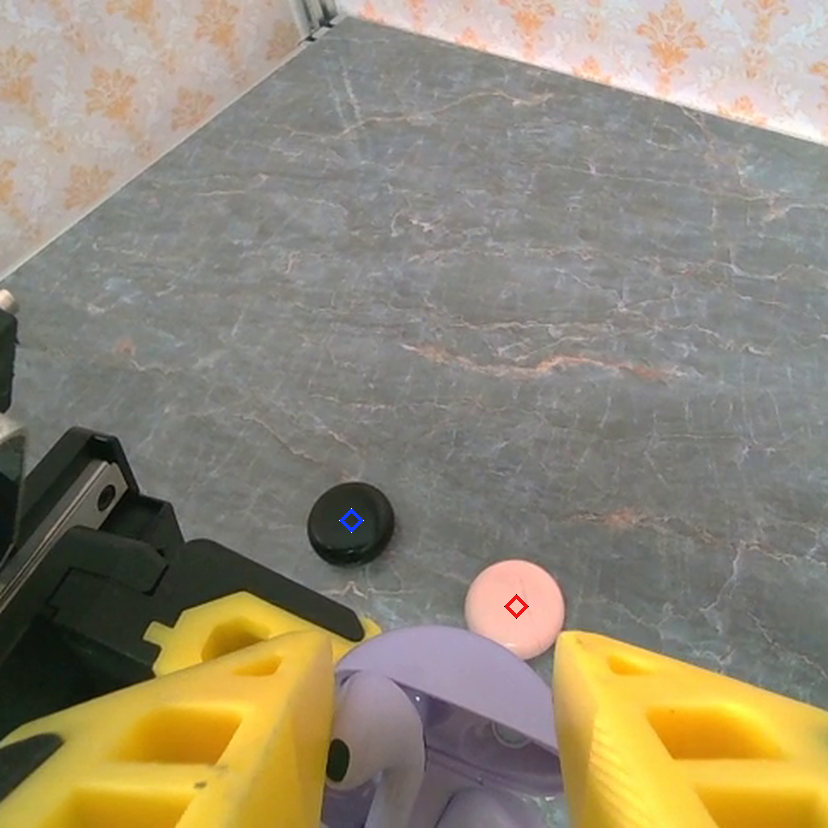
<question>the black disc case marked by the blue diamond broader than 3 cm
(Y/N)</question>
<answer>Y.</answer>
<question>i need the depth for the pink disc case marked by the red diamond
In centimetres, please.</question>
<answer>~33.0 cm.</answer>
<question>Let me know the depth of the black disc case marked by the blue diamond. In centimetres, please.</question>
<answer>~37.2 cm.</answer>
